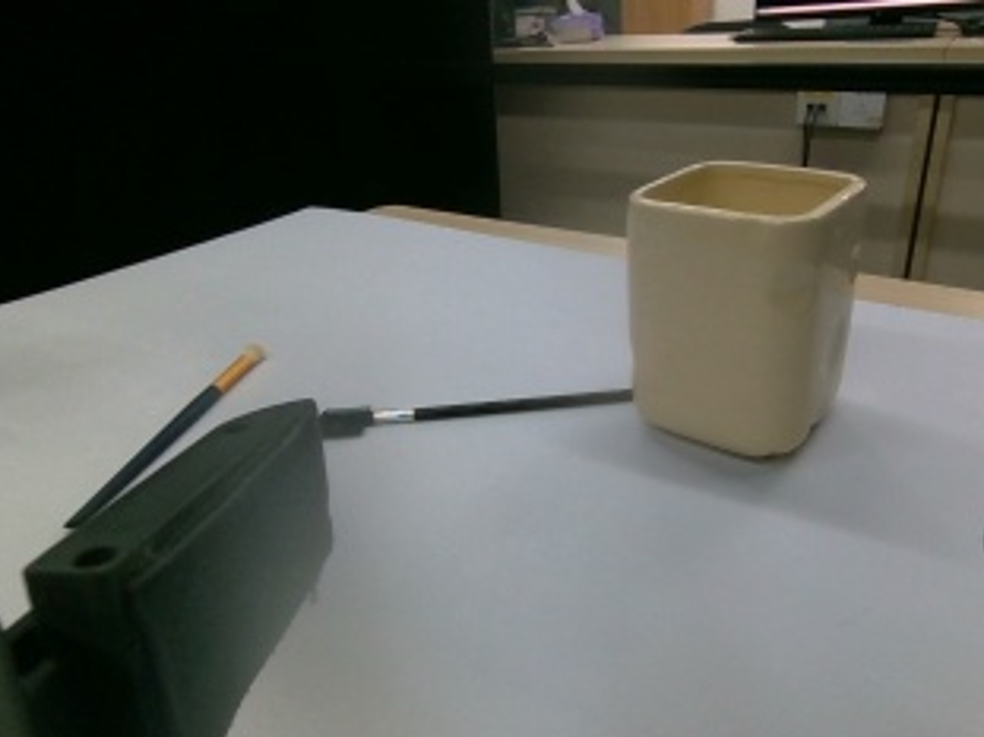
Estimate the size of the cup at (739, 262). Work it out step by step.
Physical size ~ 13.6 cm
Edges: (721, 451), (750, 161)
Apparent size = sqrt((750 - 721)**2 + (451 - 161)**2) = 291 px
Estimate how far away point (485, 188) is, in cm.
151.4
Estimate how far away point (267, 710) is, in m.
0.208
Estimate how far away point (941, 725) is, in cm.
19.1
